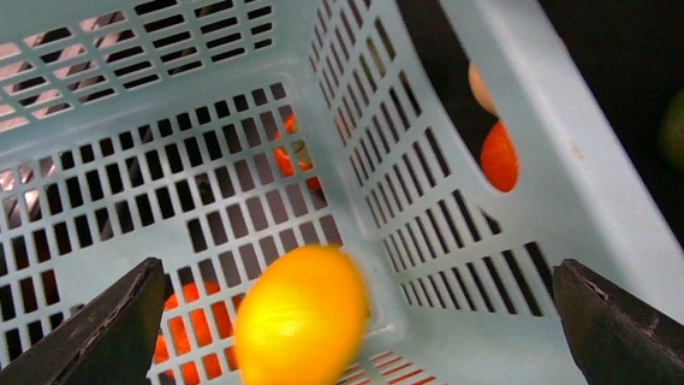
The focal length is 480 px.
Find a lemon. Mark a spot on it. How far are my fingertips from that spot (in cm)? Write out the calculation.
Where the fingertips would meet: at (354, 277), depth: about 10.0 cm
Lemon: at (301, 324), depth: about 23.4 cm
Forward = object depth - fingertip depth = 23.4 - 10.0 = 13.4 cm
Right of the fingertips: about -1.5 cm
Down from the fingertips: about 5.3 cm
Straight-line distance = sqrt(forward^2 + right^2 + down^2) = sqrt(13.4^2 + (-1.5)^2 + 5.3^2) = 14.5 cm
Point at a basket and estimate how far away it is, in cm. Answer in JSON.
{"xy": [173, 55], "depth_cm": 30.6}
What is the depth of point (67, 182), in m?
0.316
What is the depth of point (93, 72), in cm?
28.5
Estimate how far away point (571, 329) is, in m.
0.095
